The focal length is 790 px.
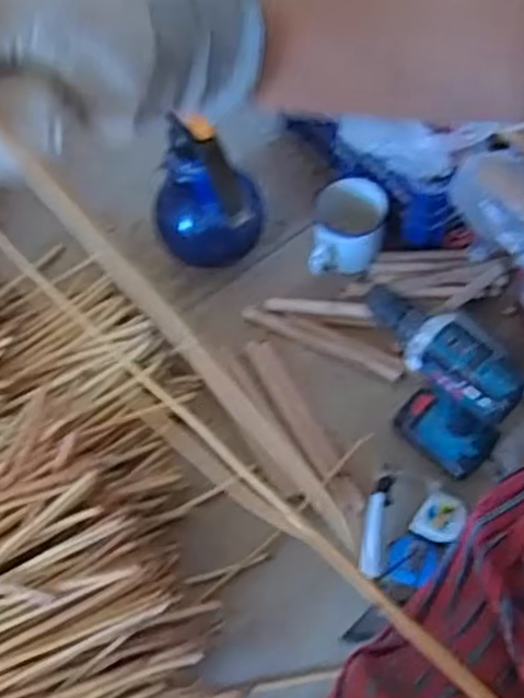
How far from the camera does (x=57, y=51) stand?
0.965 ft

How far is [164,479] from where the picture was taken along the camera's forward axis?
882mm

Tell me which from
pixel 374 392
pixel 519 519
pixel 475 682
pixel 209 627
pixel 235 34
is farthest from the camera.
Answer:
pixel 374 392

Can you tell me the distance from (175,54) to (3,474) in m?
0.612

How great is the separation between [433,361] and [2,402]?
460 mm

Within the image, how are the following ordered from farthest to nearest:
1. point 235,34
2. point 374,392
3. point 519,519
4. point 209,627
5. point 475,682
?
point 374,392
point 209,627
point 519,519
point 475,682
point 235,34

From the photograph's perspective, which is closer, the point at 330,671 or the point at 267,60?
the point at 267,60

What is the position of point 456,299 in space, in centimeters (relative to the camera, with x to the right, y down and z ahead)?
(24.5, -6.2, 98.1)

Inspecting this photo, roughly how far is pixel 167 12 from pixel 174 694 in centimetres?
62.7

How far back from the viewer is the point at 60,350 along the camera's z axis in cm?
90.2

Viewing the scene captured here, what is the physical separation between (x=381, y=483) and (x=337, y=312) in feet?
0.785

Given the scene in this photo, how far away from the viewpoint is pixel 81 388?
0.912 m

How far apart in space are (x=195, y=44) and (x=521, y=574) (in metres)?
0.336

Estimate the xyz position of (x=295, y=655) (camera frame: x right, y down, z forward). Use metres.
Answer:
(0.036, 0.323, 0.815)

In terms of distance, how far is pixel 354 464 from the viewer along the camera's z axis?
35.81 inches

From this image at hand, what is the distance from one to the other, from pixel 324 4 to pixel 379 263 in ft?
2.217

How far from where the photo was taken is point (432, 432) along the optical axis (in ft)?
2.888

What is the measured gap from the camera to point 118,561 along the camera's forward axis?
0.720m

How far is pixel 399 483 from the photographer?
888 mm

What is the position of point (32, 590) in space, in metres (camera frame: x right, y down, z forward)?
(-0.207, 0.219, 0.716)

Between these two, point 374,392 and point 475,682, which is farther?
point 374,392

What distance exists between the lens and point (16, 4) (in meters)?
0.283
